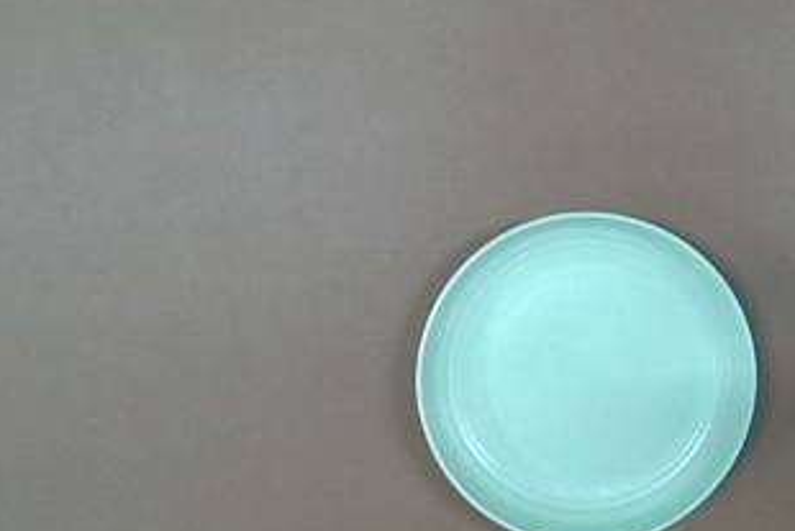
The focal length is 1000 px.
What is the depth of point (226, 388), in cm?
60.9
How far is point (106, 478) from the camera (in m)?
0.613
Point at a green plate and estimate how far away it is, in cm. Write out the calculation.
Location: (588, 352)
Opposite edges: (416, 379), (755, 379)
Span in the image = 755 - 416 = 339 px
Real span ≈ 20.0 cm
Depth = focal length * real span / span in the image = 1000 * 20.0 / 339 = 59.0 cm
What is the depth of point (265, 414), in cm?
61.1
